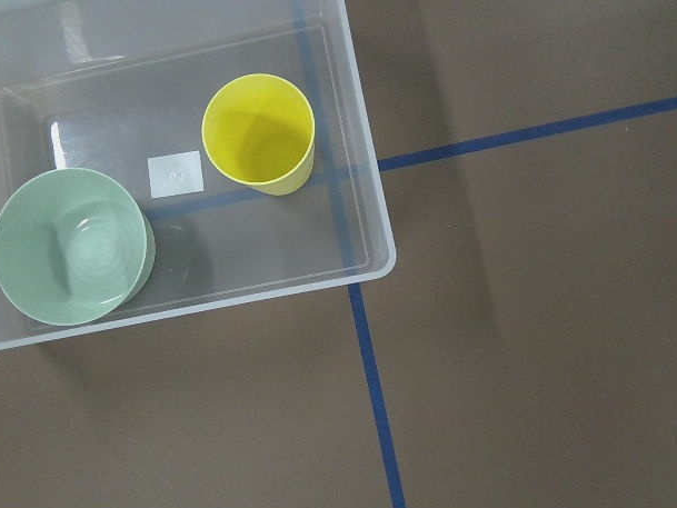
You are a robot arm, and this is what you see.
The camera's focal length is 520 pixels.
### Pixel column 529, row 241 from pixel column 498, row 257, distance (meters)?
0.028

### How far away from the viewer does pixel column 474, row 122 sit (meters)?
0.424

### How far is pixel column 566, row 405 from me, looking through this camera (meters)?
0.396

